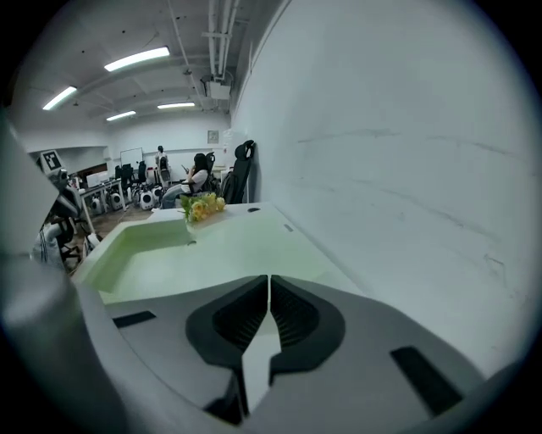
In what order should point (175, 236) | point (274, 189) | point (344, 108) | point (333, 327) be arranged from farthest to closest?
point (274, 189)
point (175, 236)
point (344, 108)
point (333, 327)

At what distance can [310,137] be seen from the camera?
35.8 cm

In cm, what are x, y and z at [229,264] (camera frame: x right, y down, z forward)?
(-9.2, 11.2, 26.6)

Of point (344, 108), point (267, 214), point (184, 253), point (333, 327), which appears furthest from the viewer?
point (267, 214)

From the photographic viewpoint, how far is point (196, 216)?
0.428 meters

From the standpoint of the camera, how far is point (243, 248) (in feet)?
1.060

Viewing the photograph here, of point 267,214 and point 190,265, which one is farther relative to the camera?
point 267,214

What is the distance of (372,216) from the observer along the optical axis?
0.682ft

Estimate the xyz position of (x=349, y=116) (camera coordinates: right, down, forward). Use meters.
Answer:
(0.174, -0.219, 0.218)

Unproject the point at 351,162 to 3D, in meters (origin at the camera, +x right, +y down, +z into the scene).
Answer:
(0.174, -0.113, 0.239)

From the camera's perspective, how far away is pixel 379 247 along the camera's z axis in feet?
0.630

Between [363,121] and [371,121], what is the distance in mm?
18

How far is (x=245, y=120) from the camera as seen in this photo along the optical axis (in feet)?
4.757

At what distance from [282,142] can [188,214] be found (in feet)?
1.665

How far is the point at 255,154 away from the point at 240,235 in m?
0.855

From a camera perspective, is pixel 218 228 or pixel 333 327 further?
pixel 218 228

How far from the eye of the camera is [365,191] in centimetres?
21.8

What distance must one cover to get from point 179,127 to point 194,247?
580.1 centimetres

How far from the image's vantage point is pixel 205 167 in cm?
187.9

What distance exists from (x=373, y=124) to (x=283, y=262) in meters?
0.342

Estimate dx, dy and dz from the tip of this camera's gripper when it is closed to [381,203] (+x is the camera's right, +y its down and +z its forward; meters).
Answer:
(0.205, -0.072, 0.081)

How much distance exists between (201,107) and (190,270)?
18.857ft

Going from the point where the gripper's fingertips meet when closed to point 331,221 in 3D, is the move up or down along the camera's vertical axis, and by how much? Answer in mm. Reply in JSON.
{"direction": "up", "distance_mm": 34}

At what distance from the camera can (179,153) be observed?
159.42 inches

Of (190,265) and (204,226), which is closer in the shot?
(190,265)

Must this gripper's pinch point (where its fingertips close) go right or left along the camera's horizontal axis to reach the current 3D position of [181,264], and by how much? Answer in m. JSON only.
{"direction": "left", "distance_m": 0.203}

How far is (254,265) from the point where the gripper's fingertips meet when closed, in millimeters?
172
